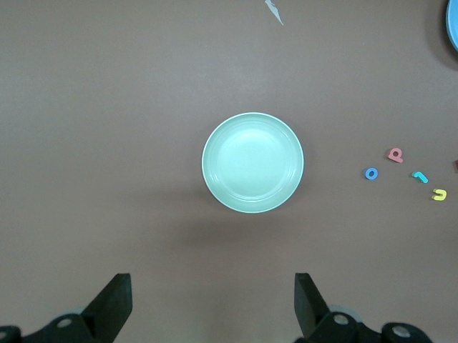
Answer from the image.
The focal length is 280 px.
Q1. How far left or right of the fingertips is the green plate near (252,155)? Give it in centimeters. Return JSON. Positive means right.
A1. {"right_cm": 5.2}

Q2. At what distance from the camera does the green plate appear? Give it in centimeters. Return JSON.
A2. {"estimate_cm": 55.6}

